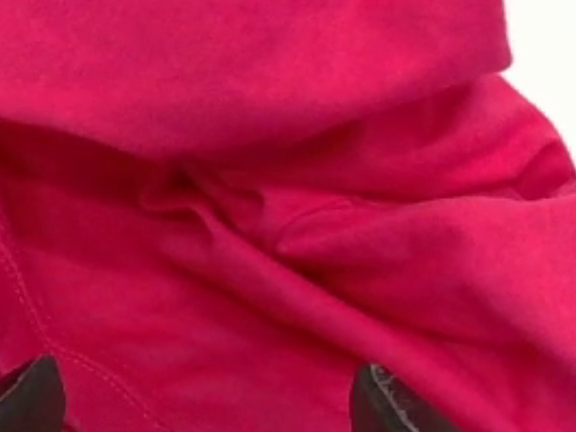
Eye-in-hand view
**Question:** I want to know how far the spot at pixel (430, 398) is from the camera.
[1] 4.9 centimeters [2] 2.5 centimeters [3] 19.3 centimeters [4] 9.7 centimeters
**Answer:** [3] 19.3 centimeters

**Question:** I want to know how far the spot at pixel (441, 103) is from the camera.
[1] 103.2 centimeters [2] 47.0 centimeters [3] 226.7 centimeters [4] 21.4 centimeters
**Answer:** [4] 21.4 centimeters

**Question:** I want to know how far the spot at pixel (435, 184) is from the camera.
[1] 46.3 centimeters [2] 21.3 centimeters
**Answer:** [2] 21.3 centimeters

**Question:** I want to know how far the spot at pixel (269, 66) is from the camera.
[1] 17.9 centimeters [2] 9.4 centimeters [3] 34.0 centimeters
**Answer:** [1] 17.9 centimeters

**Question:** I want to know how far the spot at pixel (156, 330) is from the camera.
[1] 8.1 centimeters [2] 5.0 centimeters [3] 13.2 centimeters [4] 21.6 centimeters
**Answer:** [4] 21.6 centimeters

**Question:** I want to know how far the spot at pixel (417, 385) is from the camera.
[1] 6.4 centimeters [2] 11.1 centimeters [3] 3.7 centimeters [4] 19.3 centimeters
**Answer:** [4] 19.3 centimeters

